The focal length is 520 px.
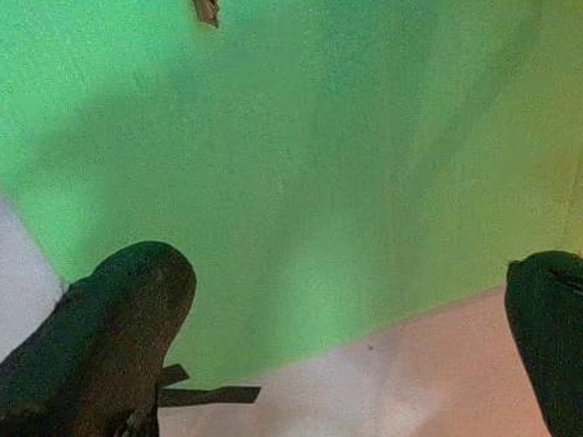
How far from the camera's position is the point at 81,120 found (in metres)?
0.192

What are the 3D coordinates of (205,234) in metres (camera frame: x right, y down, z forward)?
(-0.039, 0.007, 0.237)

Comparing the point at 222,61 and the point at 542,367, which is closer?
the point at 542,367

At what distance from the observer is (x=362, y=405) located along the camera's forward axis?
36.0 centimetres

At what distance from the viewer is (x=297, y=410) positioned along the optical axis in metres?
0.339

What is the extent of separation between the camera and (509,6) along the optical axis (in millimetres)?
218

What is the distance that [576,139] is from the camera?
0.275m

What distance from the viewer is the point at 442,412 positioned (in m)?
0.401

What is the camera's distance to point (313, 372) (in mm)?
321

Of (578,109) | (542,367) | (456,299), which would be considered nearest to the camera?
(542,367)

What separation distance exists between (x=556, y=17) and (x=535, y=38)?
12 millimetres

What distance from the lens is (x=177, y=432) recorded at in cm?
31.4

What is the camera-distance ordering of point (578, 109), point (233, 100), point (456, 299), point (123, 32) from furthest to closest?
point (456, 299)
point (578, 109)
point (233, 100)
point (123, 32)

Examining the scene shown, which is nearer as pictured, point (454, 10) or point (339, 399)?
point (454, 10)

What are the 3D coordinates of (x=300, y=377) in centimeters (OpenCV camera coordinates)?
(0.6, 9.9, 32.0)

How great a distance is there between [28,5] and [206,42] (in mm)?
57

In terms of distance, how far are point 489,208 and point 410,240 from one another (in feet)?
0.159

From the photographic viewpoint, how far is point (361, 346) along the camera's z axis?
320mm

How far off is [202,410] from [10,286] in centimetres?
14.0

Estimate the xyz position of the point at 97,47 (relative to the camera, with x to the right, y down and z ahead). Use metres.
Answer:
(-0.066, -0.058, 0.180)

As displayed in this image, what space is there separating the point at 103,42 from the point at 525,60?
18.1 centimetres

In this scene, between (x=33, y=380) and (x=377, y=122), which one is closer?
(x=33, y=380)

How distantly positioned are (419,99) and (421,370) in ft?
0.674
